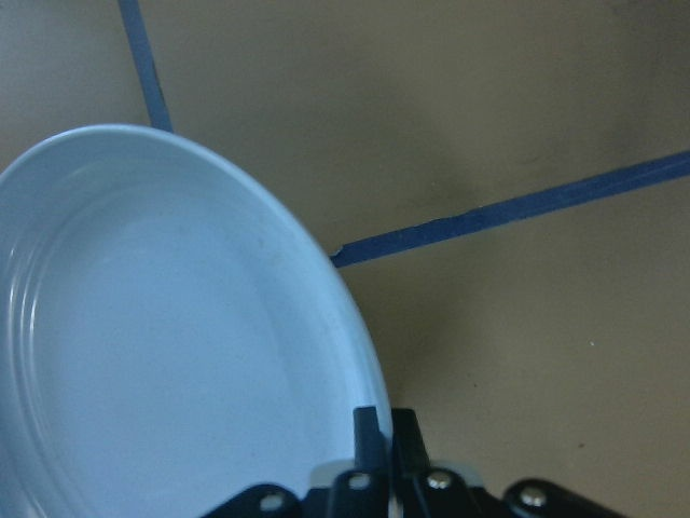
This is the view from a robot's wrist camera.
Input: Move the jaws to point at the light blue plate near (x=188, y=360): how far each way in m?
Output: 0.080 meters left; 0.010 meters up
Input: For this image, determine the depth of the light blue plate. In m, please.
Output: ~0.213 meters
